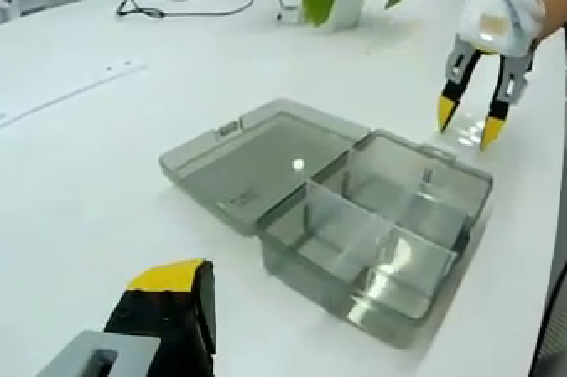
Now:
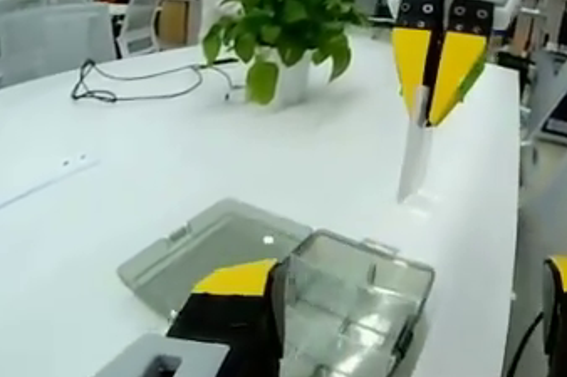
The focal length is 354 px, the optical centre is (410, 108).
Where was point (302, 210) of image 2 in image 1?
[359, 113]
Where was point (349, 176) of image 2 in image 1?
[402, 94]
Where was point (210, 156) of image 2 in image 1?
[262, 66]
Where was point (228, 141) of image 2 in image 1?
[281, 54]
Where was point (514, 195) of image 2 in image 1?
[560, 133]
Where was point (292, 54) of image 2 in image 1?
out of view
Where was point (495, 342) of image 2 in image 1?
[542, 263]
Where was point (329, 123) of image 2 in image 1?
[382, 47]
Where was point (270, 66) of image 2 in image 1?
out of view
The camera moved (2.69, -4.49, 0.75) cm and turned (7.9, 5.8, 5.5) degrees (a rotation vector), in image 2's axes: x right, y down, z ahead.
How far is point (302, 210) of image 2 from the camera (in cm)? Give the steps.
Match in image 1: (359, 113)
Lens distortion: too large to triangulate
Depth by eye ~ 40.0 cm
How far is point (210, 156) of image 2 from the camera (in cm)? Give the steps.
Match in image 1: (262, 66)
Lens distortion: too large to triangulate
Depth by eye ~ 46.8 cm
